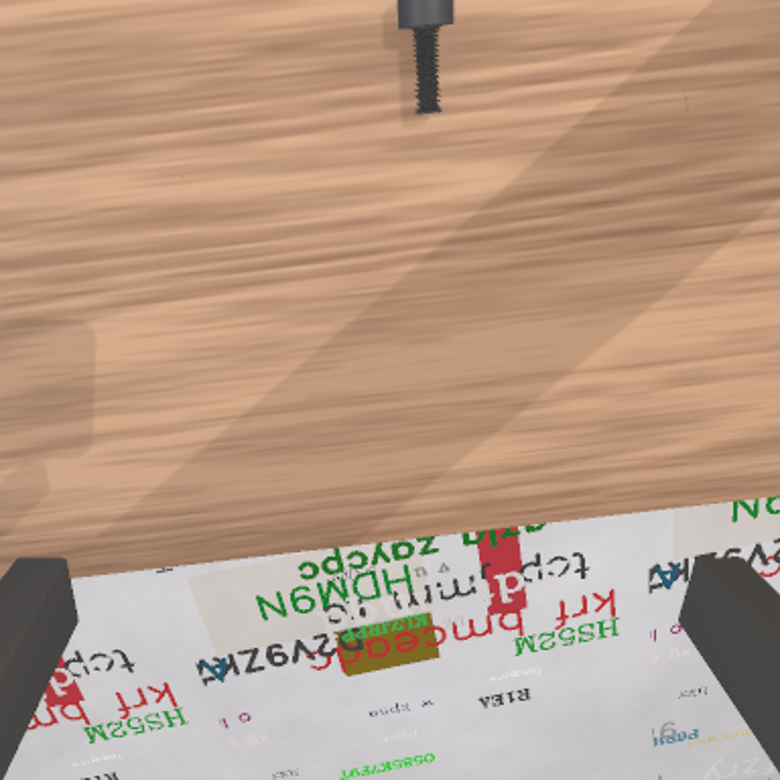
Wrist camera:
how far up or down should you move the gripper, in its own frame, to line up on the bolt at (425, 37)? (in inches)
up by 3.1
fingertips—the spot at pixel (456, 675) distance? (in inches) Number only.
9.2
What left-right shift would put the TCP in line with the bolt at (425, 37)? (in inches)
right by 0.8
